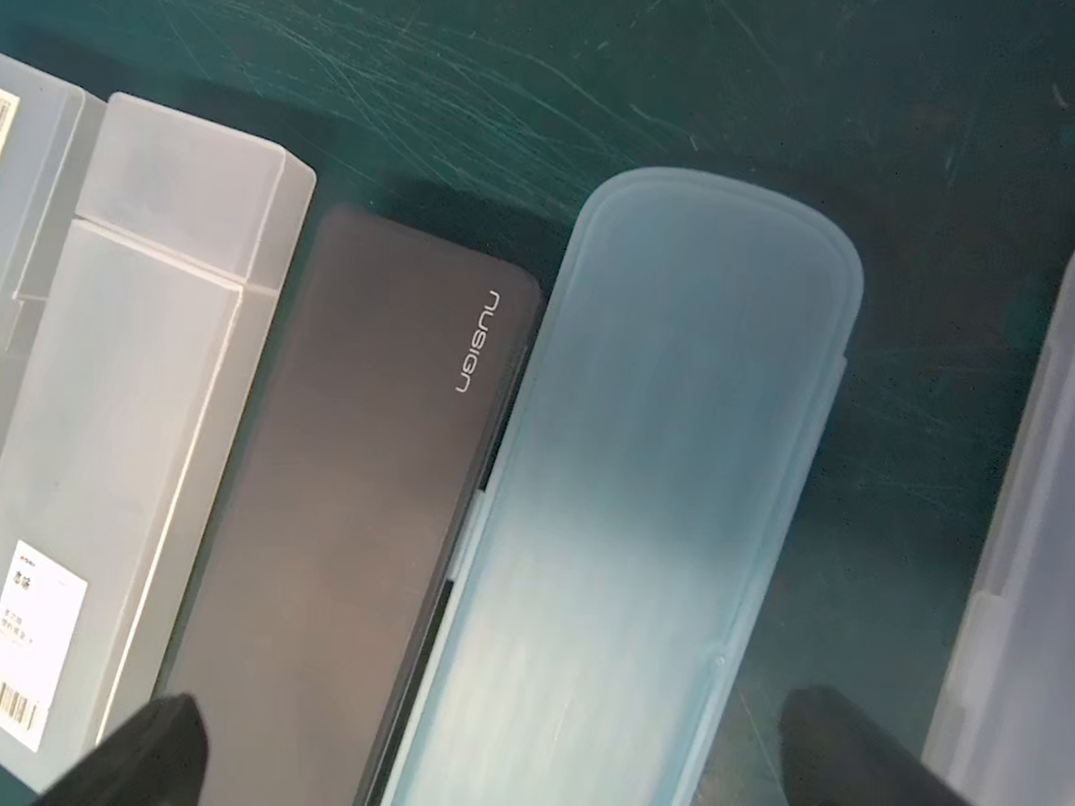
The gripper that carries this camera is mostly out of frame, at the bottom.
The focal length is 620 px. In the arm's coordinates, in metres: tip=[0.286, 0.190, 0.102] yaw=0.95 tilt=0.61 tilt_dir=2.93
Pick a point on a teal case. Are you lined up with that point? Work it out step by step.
Teal case: at (686, 365)
Spot straight below the gripper: (557, 618)
Offset right in the image ~ 0.034 m
Offset up in the image ~ 0.062 m
Image right, in the arm's axes = (cos(yaw), sin(yaw)) = (cos(0.95), sin(0.95)) = (0.582, 0.813)
Image up, in the arm's axes = (-sin(yaw), cos(yaw)) = (-0.813, 0.582)
Move = offset right * image right + offset up * image up = 0.034 * (0.582, 0.813) + 0.062 * (-0.813, 0.582) = (-0.031, 0.064) m
Goal = tip + move = (0.286, 0.190) + (-0.031, 0.064) = (0.255, 0.254) m
Length of the move = sqrt((-0.031)**2 + 0.064**2) = 0.071 m
Lined up (within 0.02 m)? 0.071 >= 0.02, so no
